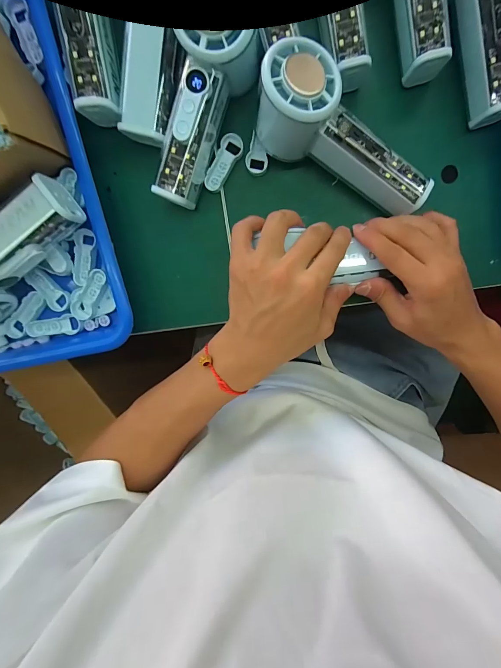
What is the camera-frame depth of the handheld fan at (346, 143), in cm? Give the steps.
Edge pixels: (274, 43), (411, 214)
Physical size across the view ≈ 17.4 cm
Size in pixels = sqrt((411 - 274)^2 + (214 - 43)^2) = 219 px
Focal length ≈ 310 px
Distance from the camera = focal length * physical size / size in pixels = 310 * 17.4 / 219 = 24.6 cm
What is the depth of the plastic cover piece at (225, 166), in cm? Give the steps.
Edge pixels: (236, 134), (210, 192)
Physical size across the view ≈ 5.7 cm
Size in pixels = sqrt((236 - 210)^2 + (192 - 134)^2) = 64 px
Distance from the camera = focal length * physical size / size in pixels = 310 * 5.7 / 64 = 27.6 cm
